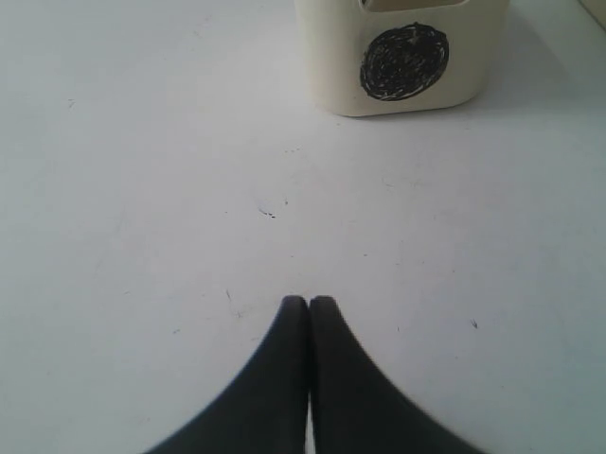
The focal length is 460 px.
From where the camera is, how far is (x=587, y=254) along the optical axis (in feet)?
0.913

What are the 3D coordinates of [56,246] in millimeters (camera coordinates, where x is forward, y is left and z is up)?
(313, 163, -27)

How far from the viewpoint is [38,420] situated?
0.748 ft

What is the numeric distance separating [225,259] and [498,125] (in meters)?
0.245

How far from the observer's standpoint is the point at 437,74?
1.192 feet

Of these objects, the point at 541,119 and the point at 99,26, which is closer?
the point at 541,119

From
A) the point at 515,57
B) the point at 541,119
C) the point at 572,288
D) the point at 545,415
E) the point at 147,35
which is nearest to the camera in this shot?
the point at 545,415

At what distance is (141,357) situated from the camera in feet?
0.814

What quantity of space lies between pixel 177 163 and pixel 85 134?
101mm

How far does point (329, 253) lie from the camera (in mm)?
292

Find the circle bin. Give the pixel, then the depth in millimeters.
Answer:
(402, 57), 348 millimeters

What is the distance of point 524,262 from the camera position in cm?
27.7

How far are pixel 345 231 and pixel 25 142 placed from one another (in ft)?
0.965

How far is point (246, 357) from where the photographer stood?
24.4 centimetres

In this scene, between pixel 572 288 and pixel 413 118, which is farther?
pixel 413 118

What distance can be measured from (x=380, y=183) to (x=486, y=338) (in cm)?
13.3

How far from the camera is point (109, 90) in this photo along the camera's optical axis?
0.463 m

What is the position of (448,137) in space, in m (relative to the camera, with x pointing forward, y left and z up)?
(0.372, -0.117, 0.054)
